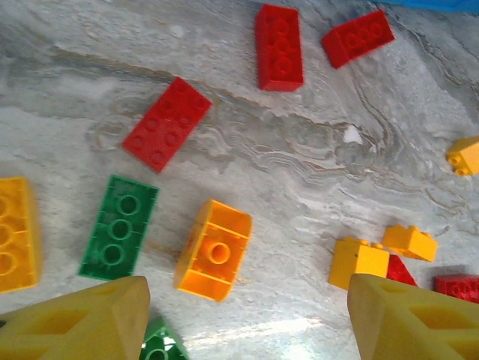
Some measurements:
how far is the orange-yellow brick at (x=20, y=243) in front of gripper along the direction its pointing -> 0.067 m
how far is the studs-up red brick at (x=162, y=131) in front of gripper along the direction its pointing -> 0.127 m
The gripper needs to line up with the studs-up red brick at (x=162, y=131); what side-to-side move does that take? -> 0.058 m left
Checking alignment with the orange-yellow brick at (x=20, y=243): does the arm go left or right? -> Left
In the tool frame, what's the up-or-down component of the offset to the studs-up red brick at (x=162, y=131) from the tool axis? -> 0.015 m up
